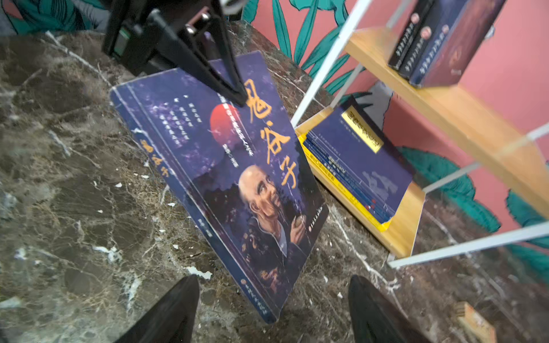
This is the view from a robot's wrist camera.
1. To move the labelled book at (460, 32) off the picture by the shortest route, should it be slid left or right?
A) right
B) left
A) right
2. Does the labelled book appear somewhere other than right of the photo's centre?
A) no
B) yes
A) no
